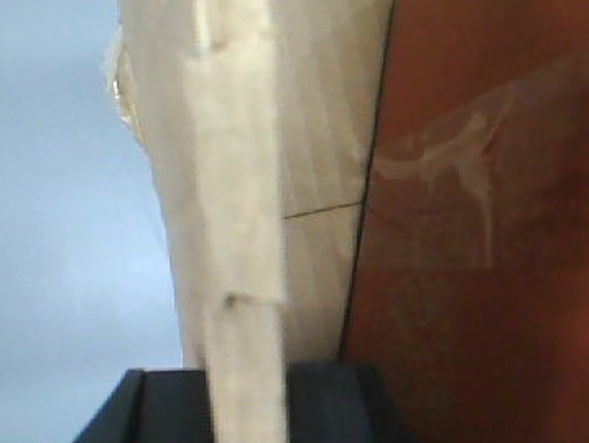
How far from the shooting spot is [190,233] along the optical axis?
94 millimetres

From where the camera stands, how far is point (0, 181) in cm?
103.7

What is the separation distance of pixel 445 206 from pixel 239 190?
0.138 meters

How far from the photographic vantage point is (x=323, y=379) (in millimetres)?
100

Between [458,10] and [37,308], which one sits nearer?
[458,10]

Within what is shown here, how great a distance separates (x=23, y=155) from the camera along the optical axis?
104.4cm

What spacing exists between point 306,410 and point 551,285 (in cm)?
7.7

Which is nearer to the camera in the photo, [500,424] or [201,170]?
[201,170]

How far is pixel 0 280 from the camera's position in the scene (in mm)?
1049

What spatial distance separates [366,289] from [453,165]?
0.061m

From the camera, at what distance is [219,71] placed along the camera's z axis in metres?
0.079

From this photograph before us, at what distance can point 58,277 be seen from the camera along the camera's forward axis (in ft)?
3.462

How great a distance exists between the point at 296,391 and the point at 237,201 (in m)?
0.028

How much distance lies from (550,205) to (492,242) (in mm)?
25

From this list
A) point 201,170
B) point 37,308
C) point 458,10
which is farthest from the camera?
point 37,308

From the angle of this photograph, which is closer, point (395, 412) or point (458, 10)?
point (395, 412)

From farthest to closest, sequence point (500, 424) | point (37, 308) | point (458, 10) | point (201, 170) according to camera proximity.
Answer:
point (37, 308) > point (458, 10) > point (500, 424) > point (201, 170)

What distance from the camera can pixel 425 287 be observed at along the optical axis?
0.217 metres

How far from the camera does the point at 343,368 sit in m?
0.103

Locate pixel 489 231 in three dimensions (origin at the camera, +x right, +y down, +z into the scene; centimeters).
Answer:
(4.4, 0.2, 18.6)

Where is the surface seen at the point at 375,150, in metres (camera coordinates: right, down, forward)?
(0.027, -0.024, 0.270)

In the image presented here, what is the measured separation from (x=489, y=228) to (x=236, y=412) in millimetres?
115

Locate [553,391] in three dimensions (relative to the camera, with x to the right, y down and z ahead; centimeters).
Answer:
(4.6, 3.0, 15.2)
